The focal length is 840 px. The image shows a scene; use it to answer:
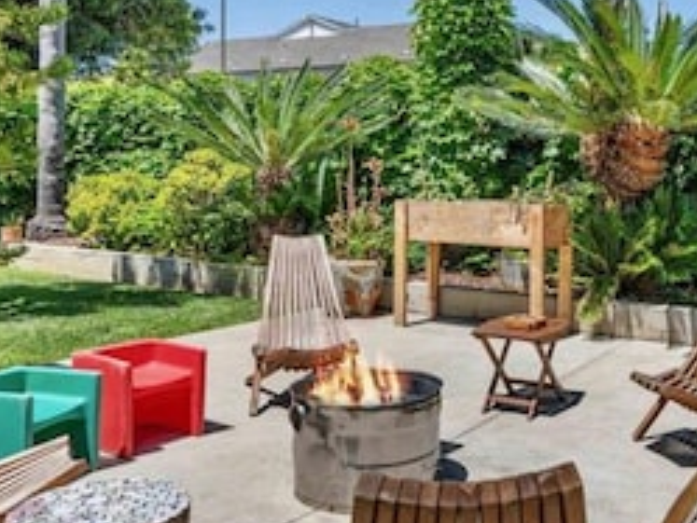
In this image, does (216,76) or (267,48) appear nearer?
(216,76)

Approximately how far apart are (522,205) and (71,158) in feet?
30.3

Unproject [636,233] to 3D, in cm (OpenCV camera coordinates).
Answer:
(249, -23, 698)

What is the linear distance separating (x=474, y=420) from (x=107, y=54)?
17503 mm

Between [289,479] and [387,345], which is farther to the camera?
[387,345]

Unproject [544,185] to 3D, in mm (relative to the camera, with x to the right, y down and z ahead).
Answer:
(1902, -731, 7933)

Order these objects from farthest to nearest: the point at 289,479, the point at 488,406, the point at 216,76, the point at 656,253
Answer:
1. the point at 216,76
2. the point at 656,253
3. the point at 488,406
4. the point at 289,479

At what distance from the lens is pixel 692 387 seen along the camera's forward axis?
12.5ft

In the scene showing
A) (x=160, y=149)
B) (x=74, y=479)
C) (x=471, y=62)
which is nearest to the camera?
(x=74, y=479)

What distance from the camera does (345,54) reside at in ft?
122

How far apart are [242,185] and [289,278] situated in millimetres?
3870

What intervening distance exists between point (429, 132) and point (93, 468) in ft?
17.5

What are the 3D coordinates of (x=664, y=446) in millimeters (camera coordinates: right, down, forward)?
(1640, 958, 4242)

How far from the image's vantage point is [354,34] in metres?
40.4

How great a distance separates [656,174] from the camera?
22.0 ft

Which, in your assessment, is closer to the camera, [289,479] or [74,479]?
[74,479]

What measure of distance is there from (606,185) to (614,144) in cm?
42

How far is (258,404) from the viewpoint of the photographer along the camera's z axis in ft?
17.4

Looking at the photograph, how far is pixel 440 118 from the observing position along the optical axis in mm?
8540

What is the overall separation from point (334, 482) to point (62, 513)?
138cm

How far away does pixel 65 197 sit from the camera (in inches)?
536

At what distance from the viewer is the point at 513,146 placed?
8.25 metres

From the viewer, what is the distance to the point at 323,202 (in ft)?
31.4
